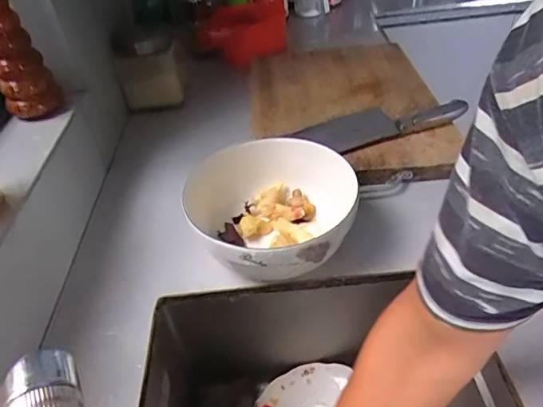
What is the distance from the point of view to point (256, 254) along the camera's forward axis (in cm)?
45.3

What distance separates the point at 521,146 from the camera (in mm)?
232

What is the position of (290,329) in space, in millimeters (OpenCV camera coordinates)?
(25, 165, 589)

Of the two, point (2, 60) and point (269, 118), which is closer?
point (2, 60)

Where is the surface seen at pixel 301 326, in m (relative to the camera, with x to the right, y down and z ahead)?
(0.039, 0.162, 0.589)

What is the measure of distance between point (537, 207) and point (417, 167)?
0.410 m

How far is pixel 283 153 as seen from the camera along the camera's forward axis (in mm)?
602

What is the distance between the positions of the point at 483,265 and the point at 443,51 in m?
1.249

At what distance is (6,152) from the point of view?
2.182 ft

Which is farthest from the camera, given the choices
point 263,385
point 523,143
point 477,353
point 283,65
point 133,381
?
point 283,65

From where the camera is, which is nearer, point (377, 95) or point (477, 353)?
point (477, 353)

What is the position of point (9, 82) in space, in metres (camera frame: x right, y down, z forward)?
(-0.339, -0.157, 0.580)

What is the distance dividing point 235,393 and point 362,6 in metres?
1.212

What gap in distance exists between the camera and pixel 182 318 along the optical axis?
539mm

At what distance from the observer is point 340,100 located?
2.613ft

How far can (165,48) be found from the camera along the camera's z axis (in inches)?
32.19

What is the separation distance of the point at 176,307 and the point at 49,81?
352 mm

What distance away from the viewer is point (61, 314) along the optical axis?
19.92 inches

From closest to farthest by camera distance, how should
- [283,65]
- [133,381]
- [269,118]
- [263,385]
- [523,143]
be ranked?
[523,143] < [133,381] < [263,385] < [269,118] < [283,65]

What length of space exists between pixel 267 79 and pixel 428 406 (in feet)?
2.267

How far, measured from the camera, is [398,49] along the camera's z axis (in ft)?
3.074

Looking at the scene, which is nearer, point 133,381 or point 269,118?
point 133,381

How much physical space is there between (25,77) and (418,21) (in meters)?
1.114
